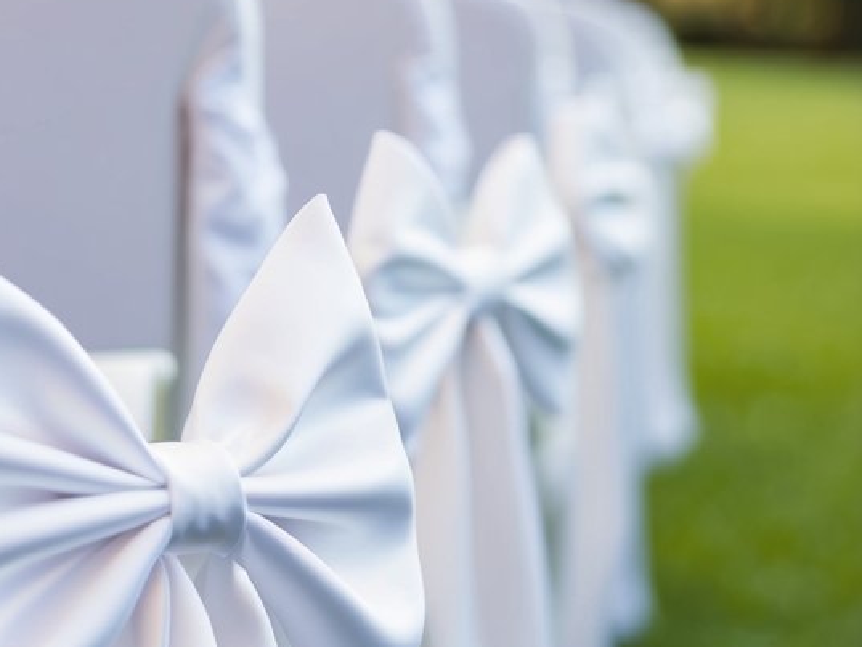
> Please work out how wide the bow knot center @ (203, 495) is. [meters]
I'd say 0.035 m.
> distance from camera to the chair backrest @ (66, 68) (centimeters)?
188.0 cm from the camera.
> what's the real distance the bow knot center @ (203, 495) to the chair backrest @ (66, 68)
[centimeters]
I'd say 51.8 cm.
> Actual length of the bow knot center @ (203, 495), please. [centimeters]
Around 5.4 cm long.
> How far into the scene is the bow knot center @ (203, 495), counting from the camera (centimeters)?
Its depth is about 144.6 cm.
